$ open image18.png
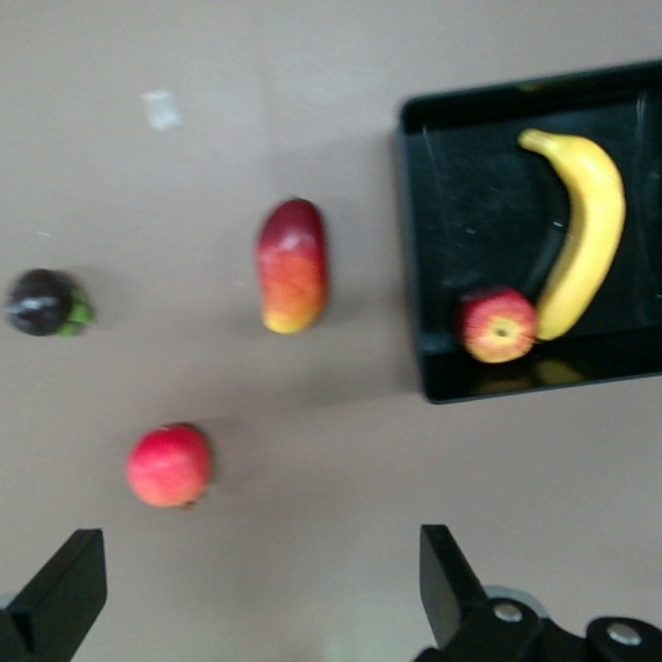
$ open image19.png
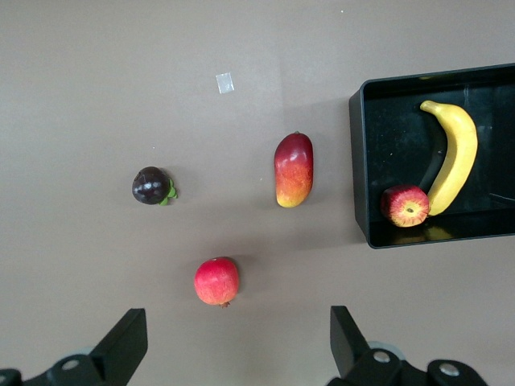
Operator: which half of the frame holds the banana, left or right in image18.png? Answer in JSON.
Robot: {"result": "right"}
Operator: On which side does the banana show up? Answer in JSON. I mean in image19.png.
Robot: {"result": "right"}
